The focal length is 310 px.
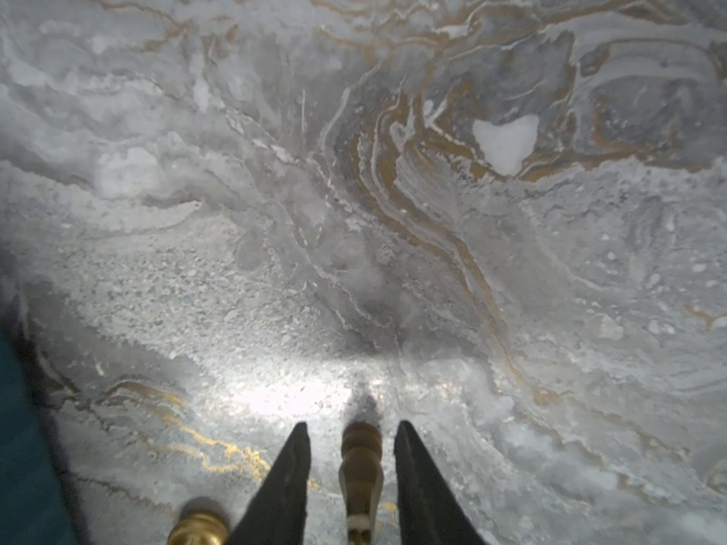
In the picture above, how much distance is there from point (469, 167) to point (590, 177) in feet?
0.14

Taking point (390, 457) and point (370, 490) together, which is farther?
point (390, 457)

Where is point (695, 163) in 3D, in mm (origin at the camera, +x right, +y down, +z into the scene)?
(115, -35, 108)

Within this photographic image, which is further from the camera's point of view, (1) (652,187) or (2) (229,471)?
(2) (229,471)

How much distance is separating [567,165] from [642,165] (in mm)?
26

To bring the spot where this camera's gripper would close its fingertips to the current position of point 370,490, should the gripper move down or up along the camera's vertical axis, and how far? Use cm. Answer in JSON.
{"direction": "down", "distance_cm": 1.8}

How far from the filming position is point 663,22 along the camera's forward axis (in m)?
0.10

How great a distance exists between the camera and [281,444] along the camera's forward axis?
126 millimetres

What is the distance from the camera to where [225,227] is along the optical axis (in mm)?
108

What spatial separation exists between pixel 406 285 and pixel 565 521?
0.396ft

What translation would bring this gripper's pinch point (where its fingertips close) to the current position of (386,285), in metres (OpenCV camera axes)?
(0.010, -0.044, 0.017)

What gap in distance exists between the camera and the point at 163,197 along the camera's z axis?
0.11 meters

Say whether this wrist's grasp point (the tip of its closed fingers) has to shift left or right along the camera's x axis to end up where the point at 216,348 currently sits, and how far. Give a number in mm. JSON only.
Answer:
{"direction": "left", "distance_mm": 55}

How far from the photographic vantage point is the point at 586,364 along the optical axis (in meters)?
0.12

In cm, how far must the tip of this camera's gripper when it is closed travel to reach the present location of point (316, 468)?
4.6

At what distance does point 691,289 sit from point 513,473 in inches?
3.72

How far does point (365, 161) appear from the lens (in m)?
0.10

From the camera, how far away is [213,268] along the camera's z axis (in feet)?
0.36

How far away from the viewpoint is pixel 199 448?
0.416 feet

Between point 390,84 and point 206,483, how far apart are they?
16.5 cm

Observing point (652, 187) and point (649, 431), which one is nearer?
point (652, 187)

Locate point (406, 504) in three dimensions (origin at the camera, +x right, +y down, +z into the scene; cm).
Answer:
(1.1, 5.7, 8.2)

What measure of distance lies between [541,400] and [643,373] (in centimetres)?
4.1

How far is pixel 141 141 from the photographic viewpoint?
0.10 m

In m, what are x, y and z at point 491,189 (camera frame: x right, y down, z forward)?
(0.044, -0.027, 0.107)
